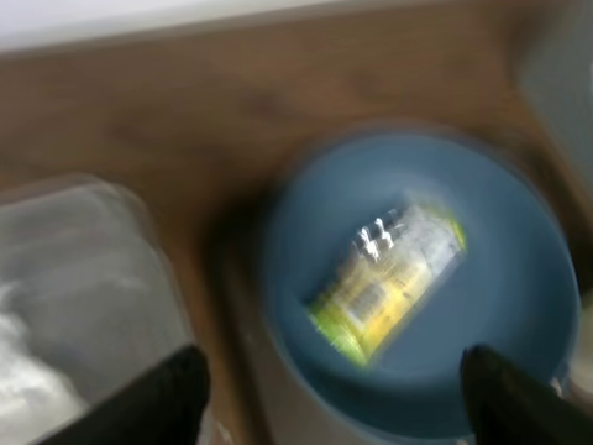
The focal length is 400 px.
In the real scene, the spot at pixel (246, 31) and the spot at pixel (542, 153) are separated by 28.8 cm, point to point.
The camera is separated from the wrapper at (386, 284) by 25.2 cm.
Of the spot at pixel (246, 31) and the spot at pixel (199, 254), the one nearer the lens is the spot at pixel (199, 254).
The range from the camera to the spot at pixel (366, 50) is 37.1 cm.
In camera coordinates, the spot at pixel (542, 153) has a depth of 33.6 cm.
